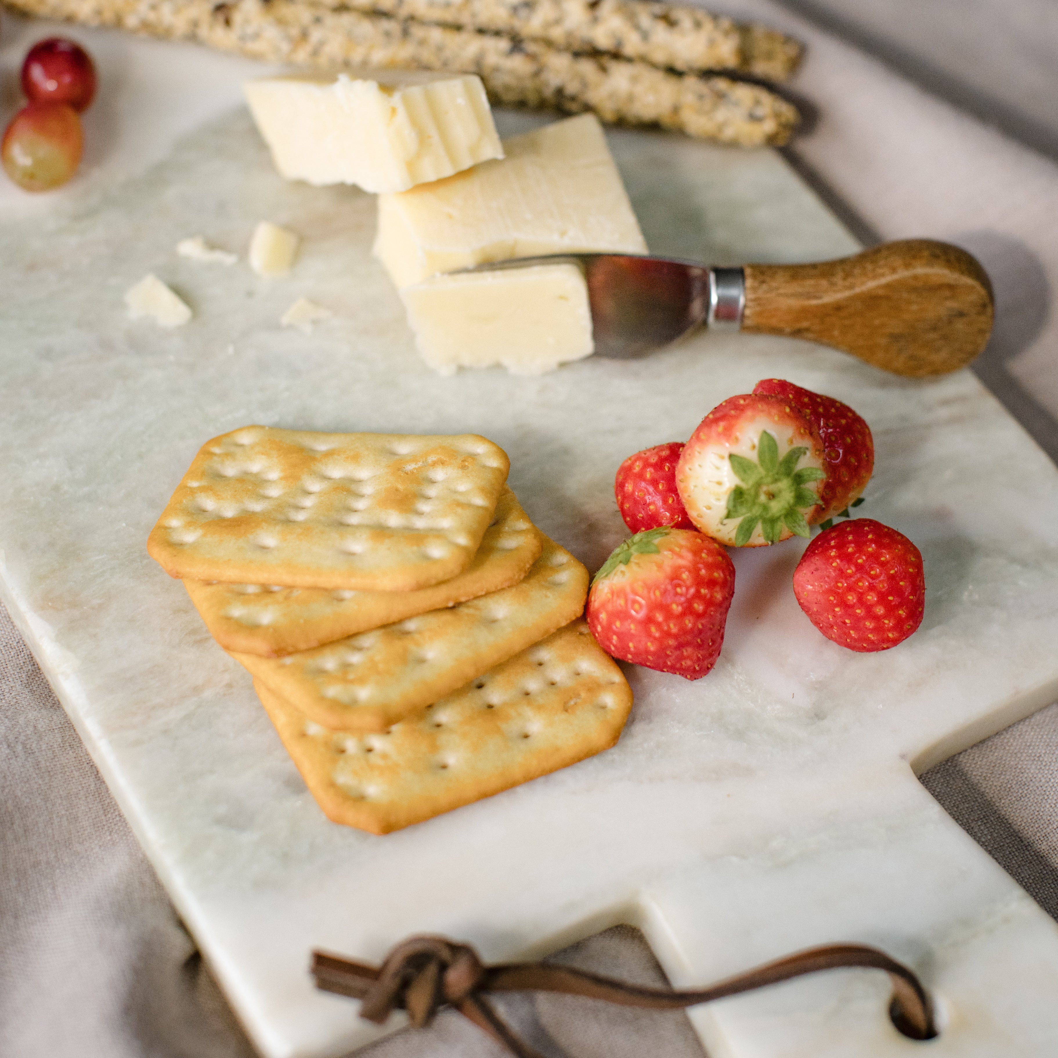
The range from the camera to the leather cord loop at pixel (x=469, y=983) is 25.6 cm.
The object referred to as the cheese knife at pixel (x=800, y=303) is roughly 12.4 cm long.
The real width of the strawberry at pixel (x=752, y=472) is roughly 3.0 cm.
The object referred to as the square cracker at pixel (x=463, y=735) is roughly 6.4 cm long.
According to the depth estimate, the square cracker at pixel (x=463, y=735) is 28.5 cm from the camera.
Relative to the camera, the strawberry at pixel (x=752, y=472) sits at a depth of 28.9 cm.
